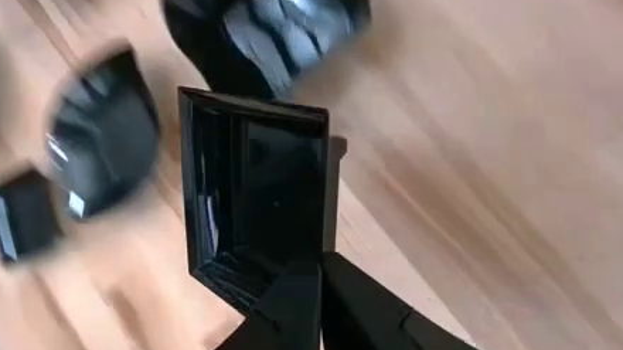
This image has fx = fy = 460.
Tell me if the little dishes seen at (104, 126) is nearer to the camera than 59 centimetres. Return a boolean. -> True
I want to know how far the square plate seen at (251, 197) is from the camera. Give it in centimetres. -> It's 13.8 centimetres away.
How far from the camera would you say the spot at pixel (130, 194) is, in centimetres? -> Maybe 27.2 centimetres.
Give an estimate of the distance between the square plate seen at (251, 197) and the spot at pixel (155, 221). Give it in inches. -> Somewhere around 6.4 inches.
